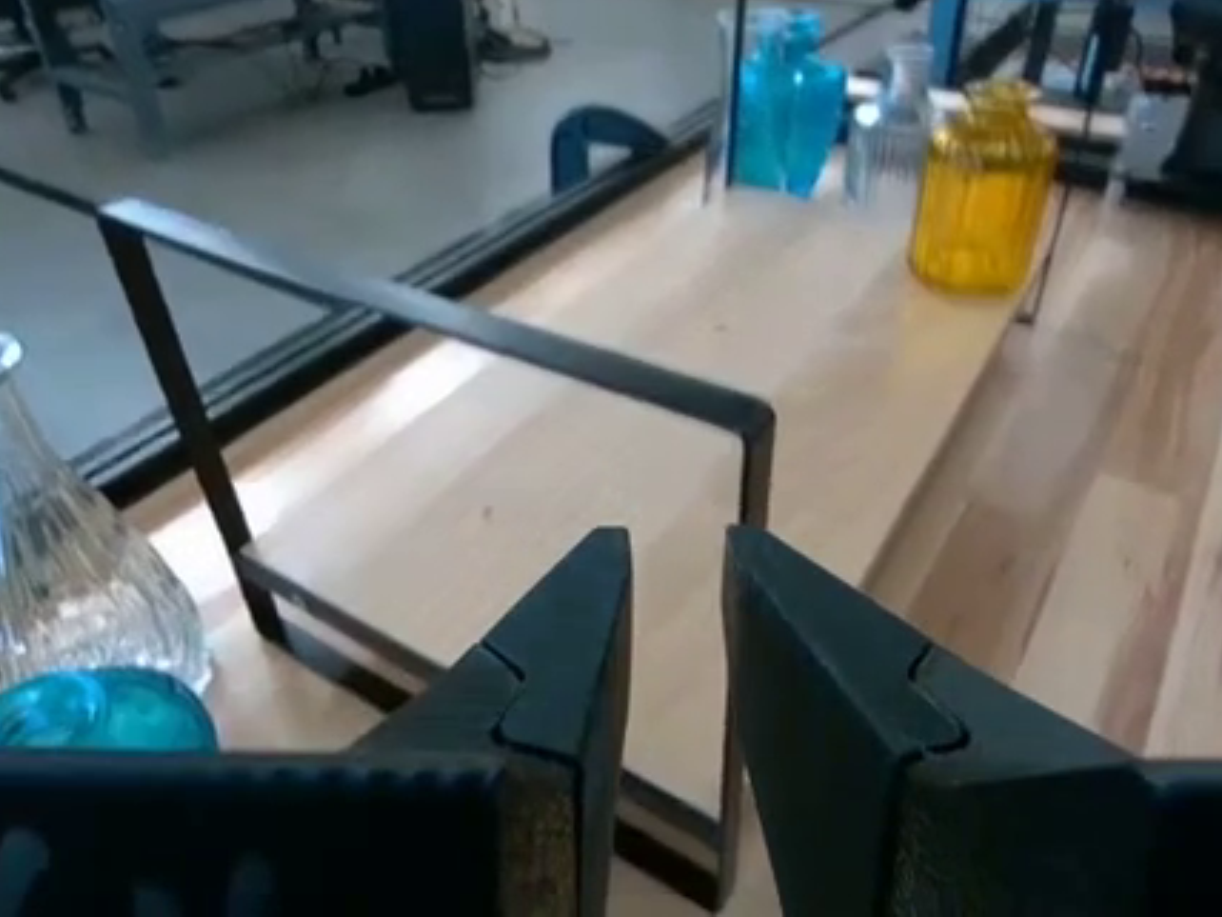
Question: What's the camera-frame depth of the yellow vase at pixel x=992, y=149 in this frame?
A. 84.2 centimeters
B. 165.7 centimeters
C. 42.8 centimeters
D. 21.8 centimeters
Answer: C

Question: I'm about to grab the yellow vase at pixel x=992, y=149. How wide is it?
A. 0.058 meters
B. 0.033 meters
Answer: A

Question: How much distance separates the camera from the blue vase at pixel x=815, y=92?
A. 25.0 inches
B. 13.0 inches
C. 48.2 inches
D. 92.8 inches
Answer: A

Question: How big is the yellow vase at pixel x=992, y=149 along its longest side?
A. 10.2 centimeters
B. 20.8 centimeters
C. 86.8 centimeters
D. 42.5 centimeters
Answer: A

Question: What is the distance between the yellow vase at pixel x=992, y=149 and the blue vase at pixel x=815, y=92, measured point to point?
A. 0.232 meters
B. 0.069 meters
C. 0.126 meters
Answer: A

